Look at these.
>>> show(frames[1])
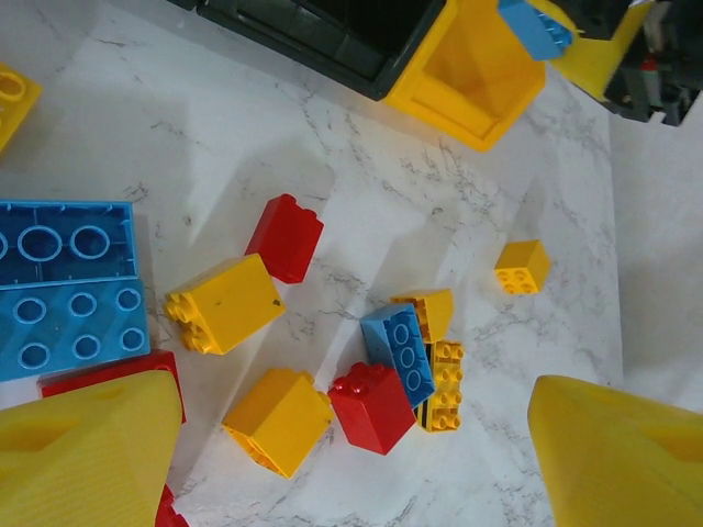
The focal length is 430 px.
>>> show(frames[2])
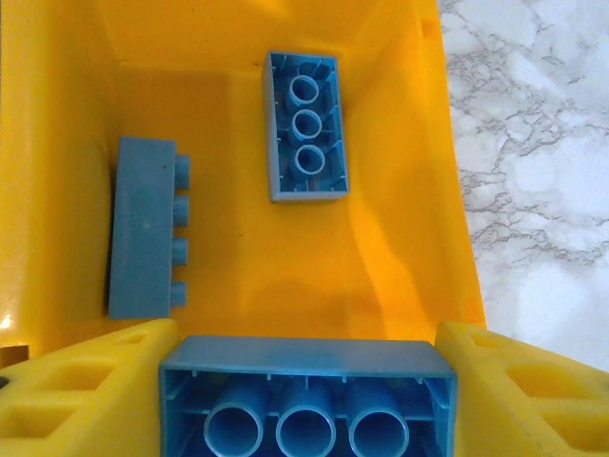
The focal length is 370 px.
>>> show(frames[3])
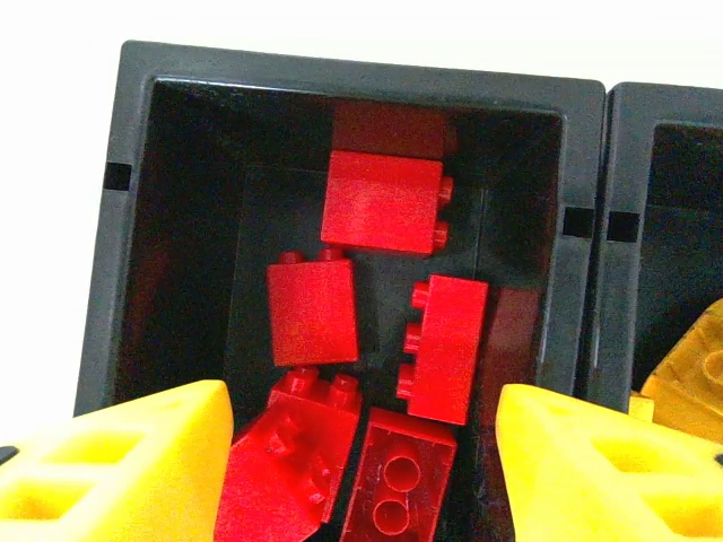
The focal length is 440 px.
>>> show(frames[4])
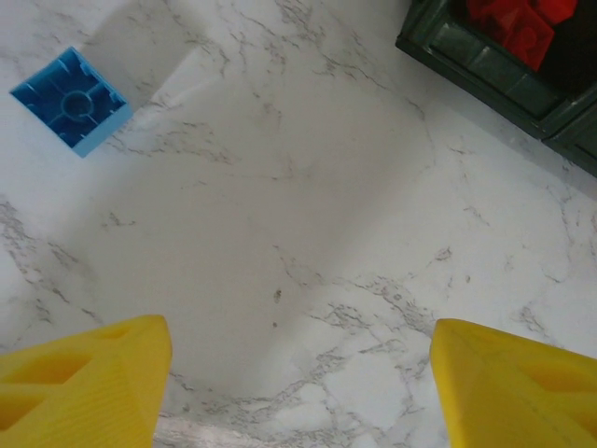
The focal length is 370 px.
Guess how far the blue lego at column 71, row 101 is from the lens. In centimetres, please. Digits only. 16.1
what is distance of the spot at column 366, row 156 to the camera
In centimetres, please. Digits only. 22.5
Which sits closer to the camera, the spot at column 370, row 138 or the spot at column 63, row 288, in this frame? spot at column 63, row 288
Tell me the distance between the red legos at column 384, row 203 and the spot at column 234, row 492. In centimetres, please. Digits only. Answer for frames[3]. 9.8
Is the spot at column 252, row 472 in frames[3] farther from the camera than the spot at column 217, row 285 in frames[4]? No
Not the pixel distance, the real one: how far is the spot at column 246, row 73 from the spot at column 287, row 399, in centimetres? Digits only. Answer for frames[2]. 14.8
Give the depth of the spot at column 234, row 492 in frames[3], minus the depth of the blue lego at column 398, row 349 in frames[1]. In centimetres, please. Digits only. -15.7
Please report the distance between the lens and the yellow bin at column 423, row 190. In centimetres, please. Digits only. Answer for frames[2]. 11.6
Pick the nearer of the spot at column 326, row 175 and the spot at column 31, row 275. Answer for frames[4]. spot at column 31, row 275
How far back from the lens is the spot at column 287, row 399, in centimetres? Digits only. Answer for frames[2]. 7.6
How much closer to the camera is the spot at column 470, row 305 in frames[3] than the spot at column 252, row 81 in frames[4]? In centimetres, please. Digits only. 5.4
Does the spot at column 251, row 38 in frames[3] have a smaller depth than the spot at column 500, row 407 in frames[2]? No
